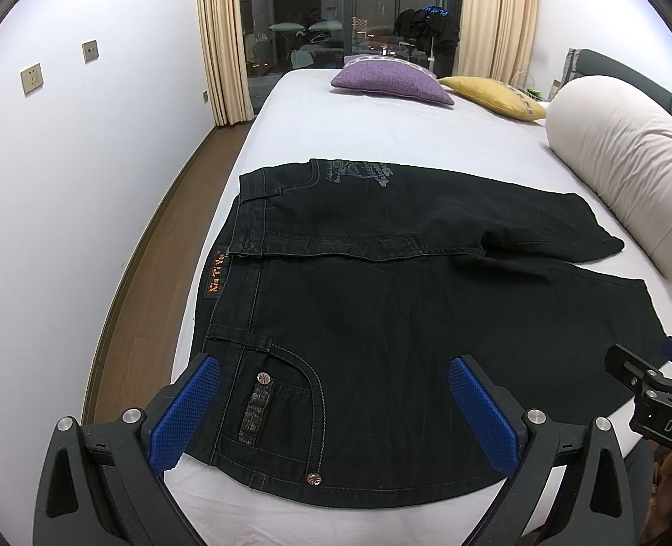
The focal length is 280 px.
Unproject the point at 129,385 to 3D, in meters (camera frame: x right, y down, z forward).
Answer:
(-0.860, 0.463, 0.857)

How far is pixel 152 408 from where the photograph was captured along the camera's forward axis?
0.065m

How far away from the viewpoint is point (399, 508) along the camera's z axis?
15.4 centimetres

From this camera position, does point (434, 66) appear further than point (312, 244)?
Yes

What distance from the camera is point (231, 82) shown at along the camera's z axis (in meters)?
1.957

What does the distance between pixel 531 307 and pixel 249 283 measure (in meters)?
0.320

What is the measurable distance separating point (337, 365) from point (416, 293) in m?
0.112

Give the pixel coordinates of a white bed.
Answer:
(388, 125)

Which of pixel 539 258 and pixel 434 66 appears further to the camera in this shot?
pixel 434 66

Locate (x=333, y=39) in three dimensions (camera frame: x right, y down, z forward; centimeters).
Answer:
(-3.7, -290.4, 256.7)

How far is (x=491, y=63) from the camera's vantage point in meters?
2.297

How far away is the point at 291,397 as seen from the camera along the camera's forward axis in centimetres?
20.1

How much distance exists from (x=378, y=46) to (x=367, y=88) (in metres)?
2.637

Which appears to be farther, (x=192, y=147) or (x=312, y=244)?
(x=192, y=147)

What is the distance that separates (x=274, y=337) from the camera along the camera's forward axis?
22.8 cm

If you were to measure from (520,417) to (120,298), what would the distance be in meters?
1.533

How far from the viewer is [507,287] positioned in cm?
28.8

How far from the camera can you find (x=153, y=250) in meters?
1.339
